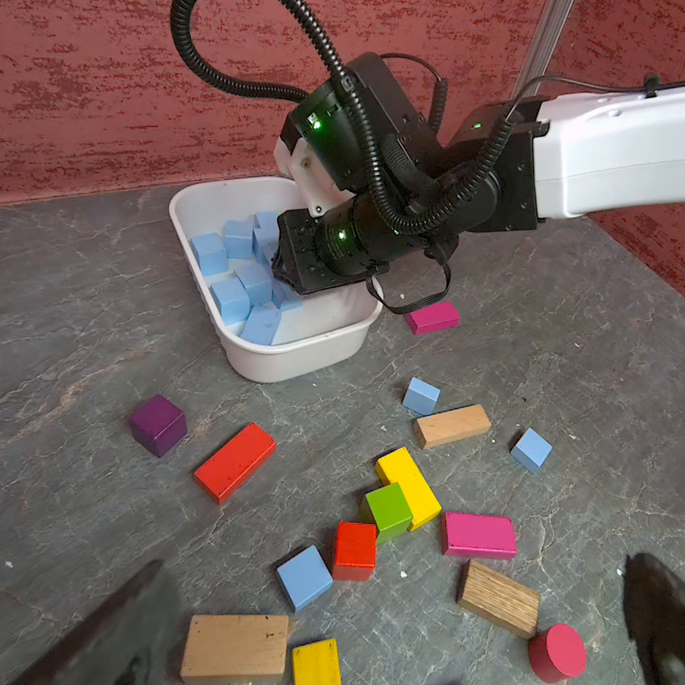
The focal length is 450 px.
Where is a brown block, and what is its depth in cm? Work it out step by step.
Position in the image: (496, 598)
Edge pixels: (463, 581), (537, 618)
Size in pixels = √((537 - 463)² + (618 - 581)²) = 83 px
True size ≈ 6.1 cm
Depth = focal length · true size / size in pixels = 450 · 6.1 / 83 = 33.1 cm
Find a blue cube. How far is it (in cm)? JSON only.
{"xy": [532, 450], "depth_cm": 44.2}
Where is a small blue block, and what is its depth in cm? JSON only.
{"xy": [304, 573], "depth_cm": 32.5}
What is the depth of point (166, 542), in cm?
33.0
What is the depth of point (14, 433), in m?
0.354
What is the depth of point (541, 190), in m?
0.268
